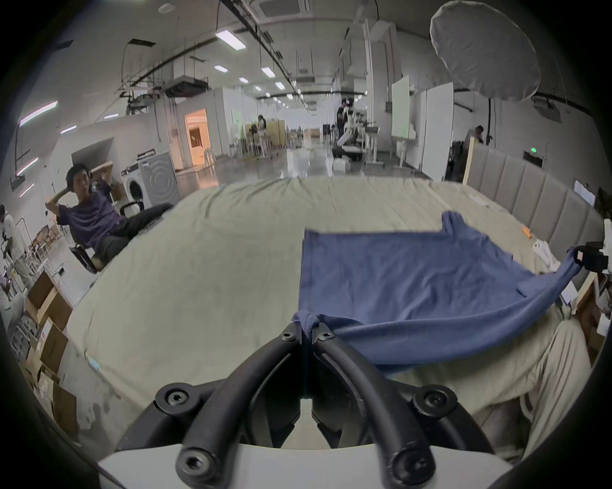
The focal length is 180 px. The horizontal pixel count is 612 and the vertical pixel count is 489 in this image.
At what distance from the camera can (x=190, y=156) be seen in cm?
563.4

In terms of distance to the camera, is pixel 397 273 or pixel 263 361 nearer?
pixel 263 361

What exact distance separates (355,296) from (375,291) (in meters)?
0.043

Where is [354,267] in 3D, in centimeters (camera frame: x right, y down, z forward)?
(10.3, 4.8, 37.8)

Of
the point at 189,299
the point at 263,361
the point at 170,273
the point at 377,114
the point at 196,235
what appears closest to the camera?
the point at 263,361

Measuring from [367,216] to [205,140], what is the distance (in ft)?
24.728

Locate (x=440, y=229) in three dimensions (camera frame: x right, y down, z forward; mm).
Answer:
(441, -52, 492)

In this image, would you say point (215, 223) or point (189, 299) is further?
point (215, 223)

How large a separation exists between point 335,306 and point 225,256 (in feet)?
0.983

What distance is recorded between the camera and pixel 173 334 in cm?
25.1

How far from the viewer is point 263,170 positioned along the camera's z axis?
12.347ft

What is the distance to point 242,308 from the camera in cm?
30.6

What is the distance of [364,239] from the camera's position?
0.459 metres

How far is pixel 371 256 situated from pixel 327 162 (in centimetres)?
398.5

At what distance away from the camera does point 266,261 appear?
1.354ft

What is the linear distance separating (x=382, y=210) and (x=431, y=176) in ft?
9.813

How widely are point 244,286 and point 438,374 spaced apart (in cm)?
39.0

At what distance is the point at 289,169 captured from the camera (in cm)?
356.6

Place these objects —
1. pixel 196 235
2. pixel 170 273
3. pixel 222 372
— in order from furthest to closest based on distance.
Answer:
pixel 196 235
pixel 170 273
pixel 222 372

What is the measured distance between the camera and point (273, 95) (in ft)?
17.888

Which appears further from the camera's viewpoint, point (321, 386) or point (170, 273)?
point (170, 273)

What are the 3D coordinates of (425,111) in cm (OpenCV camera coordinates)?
(223.3, -251.7, 231.0)

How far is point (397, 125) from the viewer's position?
10.537 ft
